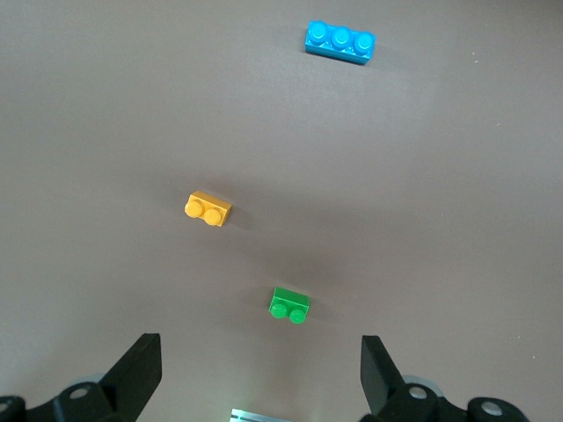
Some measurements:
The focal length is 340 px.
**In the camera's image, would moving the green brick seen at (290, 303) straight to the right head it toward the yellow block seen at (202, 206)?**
no

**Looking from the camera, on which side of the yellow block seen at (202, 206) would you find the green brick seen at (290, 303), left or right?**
right

